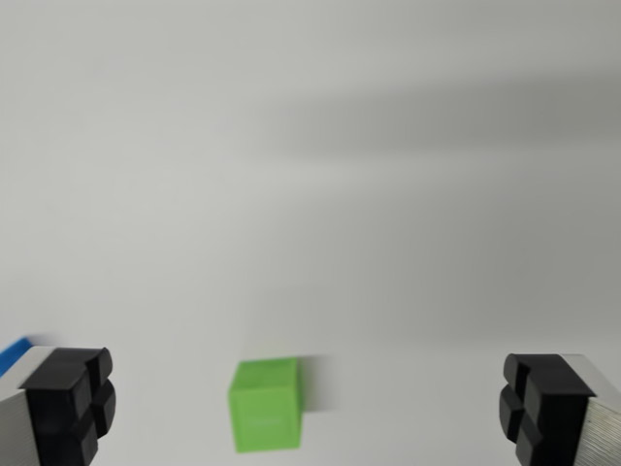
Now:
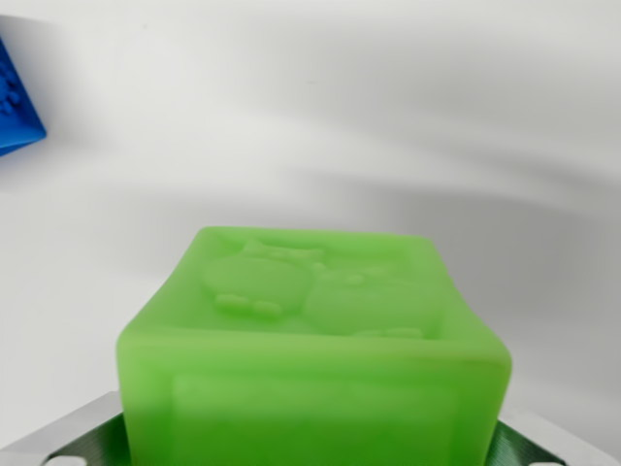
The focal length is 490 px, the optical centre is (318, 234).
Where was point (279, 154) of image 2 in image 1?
[165, 353]
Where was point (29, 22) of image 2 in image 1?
[41, 331]
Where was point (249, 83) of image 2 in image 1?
[141, 328]
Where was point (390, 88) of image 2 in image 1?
[202, 311]
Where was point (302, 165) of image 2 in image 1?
[177, 354]
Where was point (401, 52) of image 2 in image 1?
[201, 296]
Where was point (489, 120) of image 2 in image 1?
[252, 311]
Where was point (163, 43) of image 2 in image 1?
[99, 323]
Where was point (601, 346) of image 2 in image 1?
[355, 395]
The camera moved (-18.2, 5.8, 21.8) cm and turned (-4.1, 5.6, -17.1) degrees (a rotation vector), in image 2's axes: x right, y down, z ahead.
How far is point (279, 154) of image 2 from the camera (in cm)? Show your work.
Same point in image 1: (165, 353)
Lens distortion: small
Without the rotation = (165, 353) rotated by (4.1, -5.6, 17.1) degrees = (89, 262)
Disparity in x = 89 - 279 = -190 px
Pixels from centre = 89 - 318 = -229 px
Depth = (focal length * move right - pixels from centre * move ahead) / disparity = (490 * (-18.2) - (-229) * 21.8) / (-190) = (-8918 - (-4992.2)) / (-190) = -3925.8 / (-190) = 20.7 cm
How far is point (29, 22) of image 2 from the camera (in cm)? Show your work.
Same point in image 1: (41, 331)
Lens distortion: small
Without the rotation = (41, 331) rotated by (4.1, -5.6, 17.1) degrees = (-36, 203)
Disparity in y = 203 - 22 = 181 px
Pixels from centre = 203 - 234 = -31 px
Depth = (focal length * move down - pixels from centre * move ahead) / disparity = (490 * 5.8 - (-31) * 21.8) / 181 = (2842 - (-675.8)) / 181 = 3517.8 / 181 = 19.4 cm
